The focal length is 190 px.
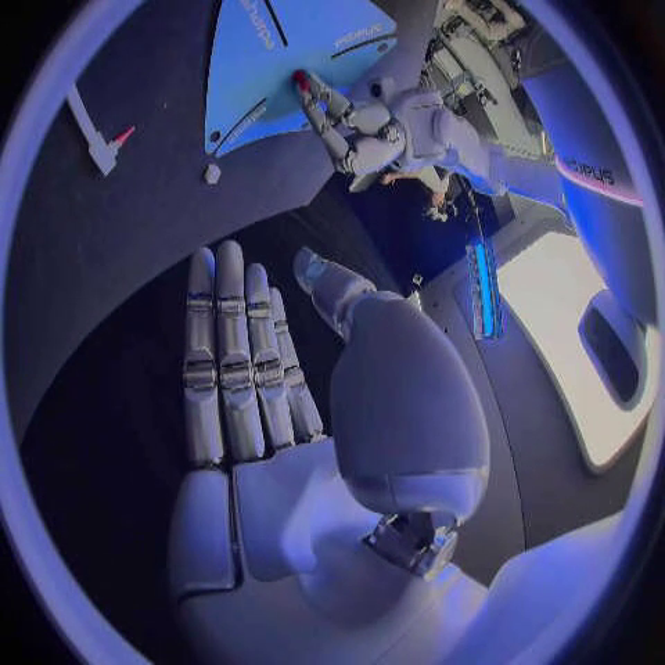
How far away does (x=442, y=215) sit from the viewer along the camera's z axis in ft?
5.21

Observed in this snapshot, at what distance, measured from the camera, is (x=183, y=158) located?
0.14 metres

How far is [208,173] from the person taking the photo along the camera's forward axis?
194mm
